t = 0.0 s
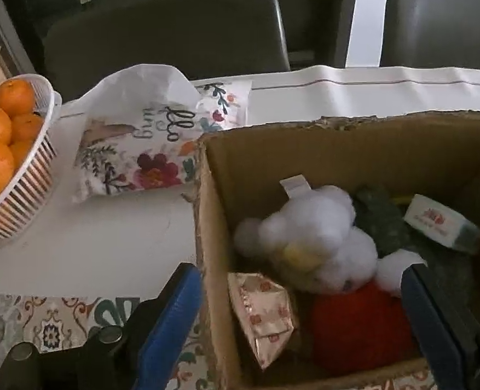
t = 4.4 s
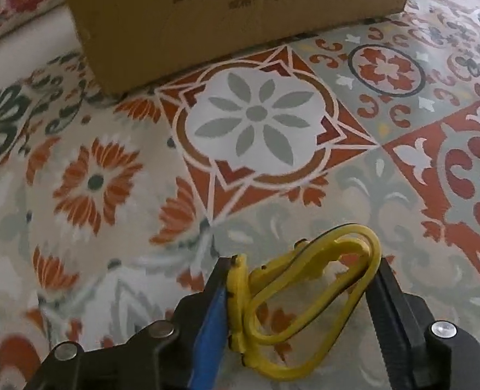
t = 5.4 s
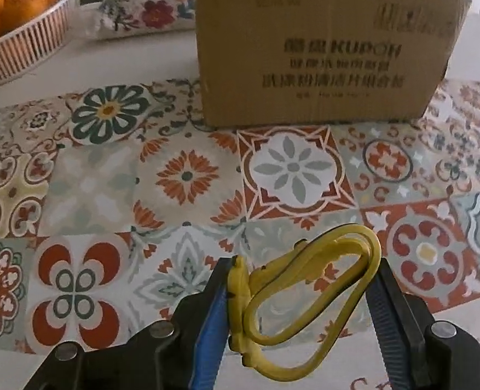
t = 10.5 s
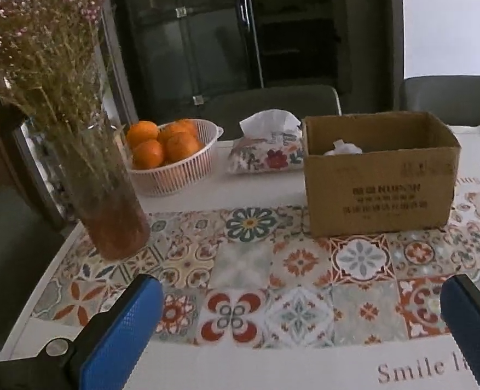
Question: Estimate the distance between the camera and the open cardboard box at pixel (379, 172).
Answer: 438 mm

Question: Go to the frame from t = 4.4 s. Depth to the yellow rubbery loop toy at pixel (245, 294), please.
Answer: 108 mm

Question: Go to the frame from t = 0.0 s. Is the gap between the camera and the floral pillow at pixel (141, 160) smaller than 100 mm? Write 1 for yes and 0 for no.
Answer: 0

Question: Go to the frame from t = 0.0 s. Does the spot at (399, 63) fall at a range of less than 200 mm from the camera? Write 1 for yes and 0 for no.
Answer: 0

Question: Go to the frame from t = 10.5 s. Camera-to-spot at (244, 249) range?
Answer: 549 mm

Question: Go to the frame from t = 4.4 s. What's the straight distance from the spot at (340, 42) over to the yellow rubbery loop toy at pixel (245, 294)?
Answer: 181 mm

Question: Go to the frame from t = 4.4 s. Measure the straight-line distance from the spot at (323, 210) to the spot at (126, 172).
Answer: 97 mm

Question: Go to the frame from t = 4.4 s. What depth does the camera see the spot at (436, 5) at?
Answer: 236 mm

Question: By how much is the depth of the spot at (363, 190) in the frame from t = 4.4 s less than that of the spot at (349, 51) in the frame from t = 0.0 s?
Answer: 1164 mm

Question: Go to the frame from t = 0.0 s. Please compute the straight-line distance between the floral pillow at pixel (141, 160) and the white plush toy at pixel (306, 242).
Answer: 194 mm

